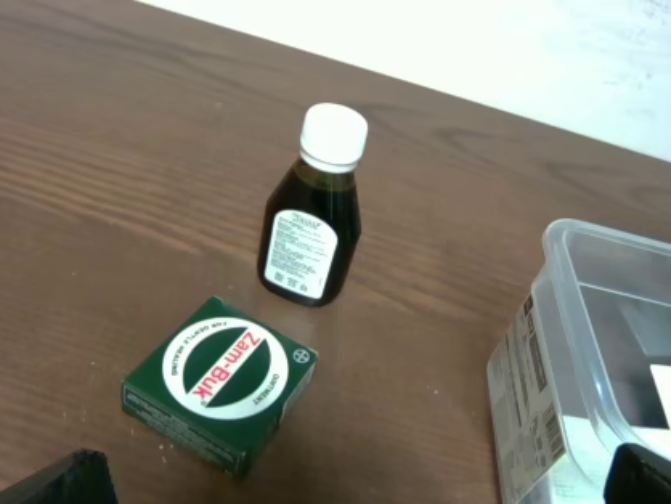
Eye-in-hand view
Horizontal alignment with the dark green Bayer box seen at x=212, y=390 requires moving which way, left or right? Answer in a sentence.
The dark green Bayer box is positioned to the gripper's left.

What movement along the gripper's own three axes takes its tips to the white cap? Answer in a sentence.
Using the gripper's own axes, the move from the fingertips to the white cap is 0.2in left, 1.3in up and 7.0in forward.

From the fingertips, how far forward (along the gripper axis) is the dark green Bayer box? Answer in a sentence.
In the gripper's forward direction, the gap from the tips to the dark green Bayer box measures 4.5in.

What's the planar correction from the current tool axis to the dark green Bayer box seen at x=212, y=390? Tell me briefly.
Move the gripper 2.3in left and 2.7in down.

